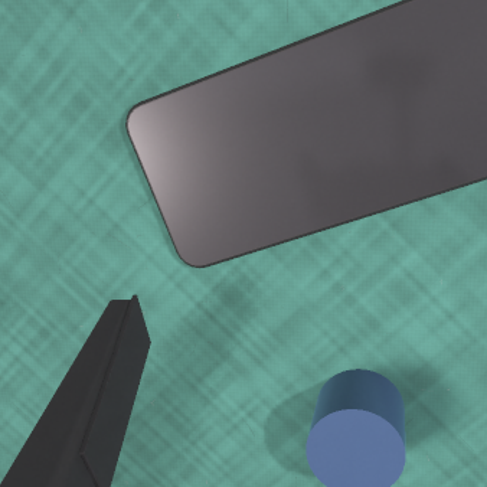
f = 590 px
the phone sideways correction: right by 6 millimeters
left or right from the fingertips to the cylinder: right
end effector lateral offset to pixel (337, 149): right by 7 millimeters
